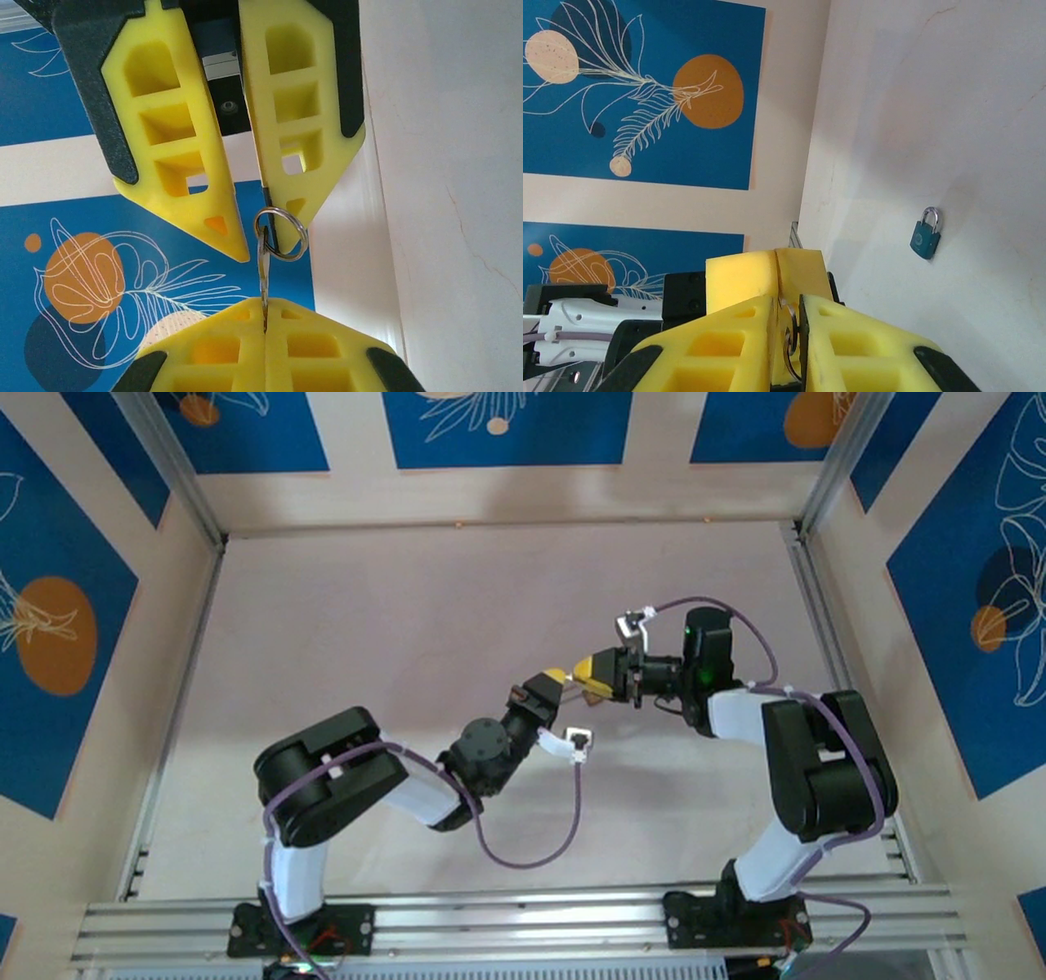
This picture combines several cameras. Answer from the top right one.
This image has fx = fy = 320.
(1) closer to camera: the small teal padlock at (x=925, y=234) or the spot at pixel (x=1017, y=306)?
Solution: spot at pixel (x=1017, y=306)
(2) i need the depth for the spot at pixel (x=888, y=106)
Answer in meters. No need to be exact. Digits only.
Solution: 0.37
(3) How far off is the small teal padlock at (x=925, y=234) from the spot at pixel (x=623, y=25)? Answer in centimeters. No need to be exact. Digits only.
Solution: 71
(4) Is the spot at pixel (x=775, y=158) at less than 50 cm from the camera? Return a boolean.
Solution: false
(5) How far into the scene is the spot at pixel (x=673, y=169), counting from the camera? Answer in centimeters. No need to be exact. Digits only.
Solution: 76
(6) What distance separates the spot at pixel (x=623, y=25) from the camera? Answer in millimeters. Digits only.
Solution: 658
